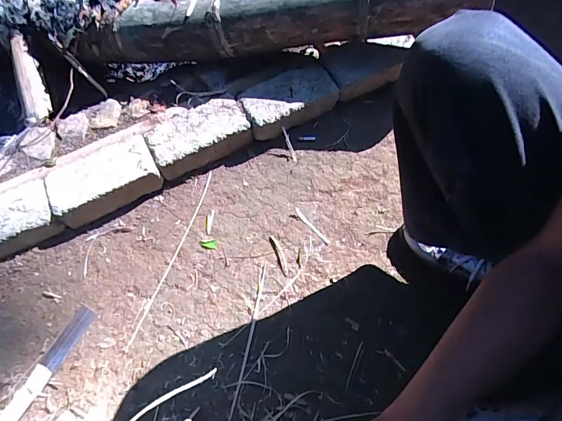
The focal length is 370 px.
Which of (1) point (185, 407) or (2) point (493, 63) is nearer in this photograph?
(2) point (493, 63)

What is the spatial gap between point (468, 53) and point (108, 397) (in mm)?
714

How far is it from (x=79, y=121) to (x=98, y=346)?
47.9cm

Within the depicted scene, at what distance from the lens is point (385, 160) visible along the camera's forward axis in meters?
0.79

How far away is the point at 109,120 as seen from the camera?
81.8 cm

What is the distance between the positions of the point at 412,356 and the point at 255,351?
0.26m

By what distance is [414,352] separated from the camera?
2.021ft

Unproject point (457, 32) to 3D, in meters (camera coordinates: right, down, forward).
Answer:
(0.158, -0.159, 0.333)

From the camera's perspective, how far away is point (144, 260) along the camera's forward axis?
736 mm

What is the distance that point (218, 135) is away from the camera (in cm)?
76.8

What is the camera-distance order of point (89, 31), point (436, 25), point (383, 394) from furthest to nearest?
point (89, 31) → point (383, 394) → point (436, 25)

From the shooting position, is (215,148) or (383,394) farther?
(215,148)

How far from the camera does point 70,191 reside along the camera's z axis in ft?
2.38

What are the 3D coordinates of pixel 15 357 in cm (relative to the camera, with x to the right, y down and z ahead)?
(-47.8, 26.4, 67.0)

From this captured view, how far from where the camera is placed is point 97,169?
74.1cm

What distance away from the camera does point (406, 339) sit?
24.64 inches

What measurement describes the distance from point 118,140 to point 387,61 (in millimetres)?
600

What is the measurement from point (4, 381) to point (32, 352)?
0.195 feet

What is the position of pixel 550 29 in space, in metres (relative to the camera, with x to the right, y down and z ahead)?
(0.669, -0.450, 0.923)

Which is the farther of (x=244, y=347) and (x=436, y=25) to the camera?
(x=244, y=347)

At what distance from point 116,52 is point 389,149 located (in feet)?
2.13

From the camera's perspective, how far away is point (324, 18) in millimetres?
722

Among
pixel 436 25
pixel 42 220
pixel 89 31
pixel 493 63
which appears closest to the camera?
pixel 493 63
